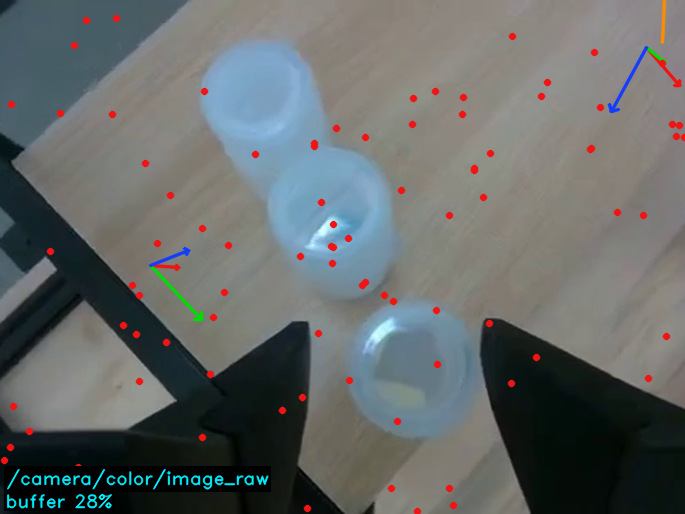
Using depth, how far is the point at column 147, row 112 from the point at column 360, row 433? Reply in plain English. The distance of the point at column 147, row 112 from the point at column 360, row 433 is about 15.2 centimeters.
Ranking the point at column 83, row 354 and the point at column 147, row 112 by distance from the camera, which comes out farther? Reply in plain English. Ranking the point at column 83, row 354 and the point at column 147, row 112 by depth, the farther comes out as the point at column 83, row 354.
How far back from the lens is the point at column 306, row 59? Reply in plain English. The picture puts the point at column 306, row 59 at a depth of 19.2 centimeters.
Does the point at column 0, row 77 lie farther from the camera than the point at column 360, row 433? Yep
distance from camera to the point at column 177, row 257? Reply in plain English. From the lens, the point at column 177, row 257 is about 17.8 centimeters away.
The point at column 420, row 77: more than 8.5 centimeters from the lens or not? Yep
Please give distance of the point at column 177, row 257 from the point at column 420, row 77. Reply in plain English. Straight-line distance, the point at column 177, row 257 to the point at column 420, row 77: 11.9 centimeters.
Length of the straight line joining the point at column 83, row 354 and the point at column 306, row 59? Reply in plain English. The point at column 306, row 59 lies at a distance from the point at column 83, row 354 of about 26.0 centimeters.
